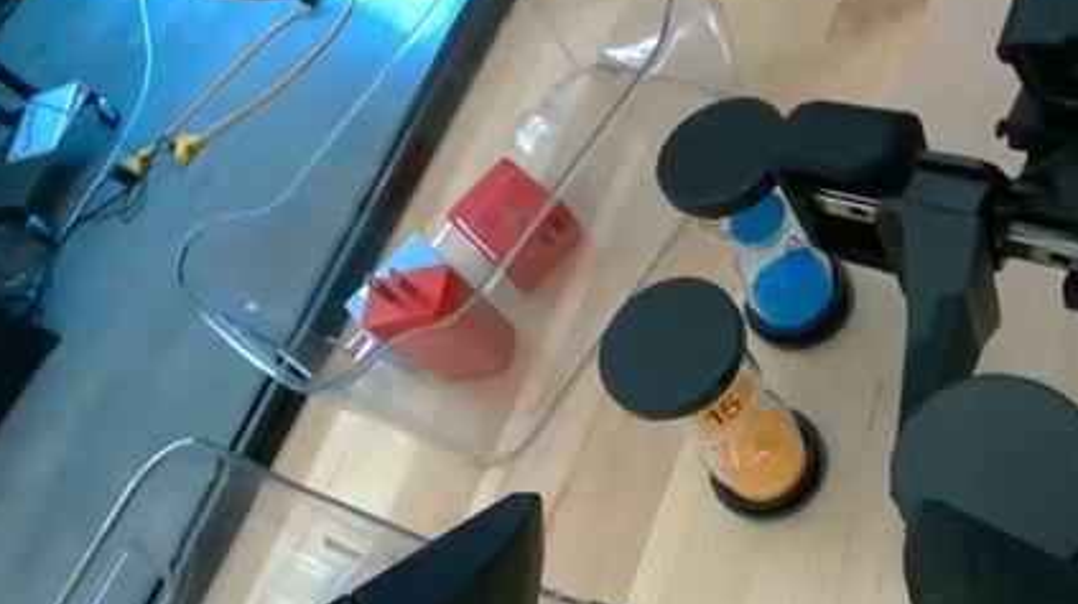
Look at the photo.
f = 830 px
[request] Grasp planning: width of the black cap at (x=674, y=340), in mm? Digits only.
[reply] 45
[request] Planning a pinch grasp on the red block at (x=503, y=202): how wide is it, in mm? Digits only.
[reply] 44
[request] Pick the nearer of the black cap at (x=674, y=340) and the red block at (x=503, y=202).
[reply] black cap
